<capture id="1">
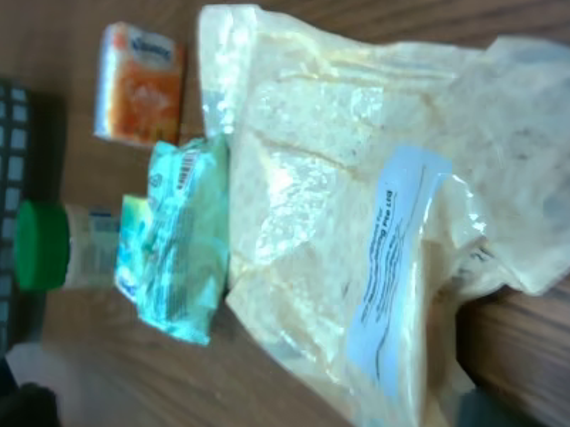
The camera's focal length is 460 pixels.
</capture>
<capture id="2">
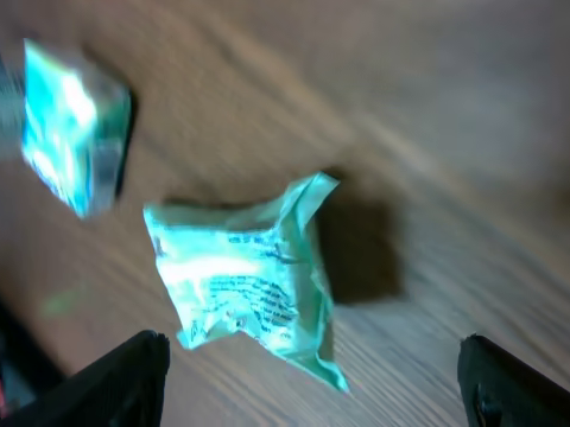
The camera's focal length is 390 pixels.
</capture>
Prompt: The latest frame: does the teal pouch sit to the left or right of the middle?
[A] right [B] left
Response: B

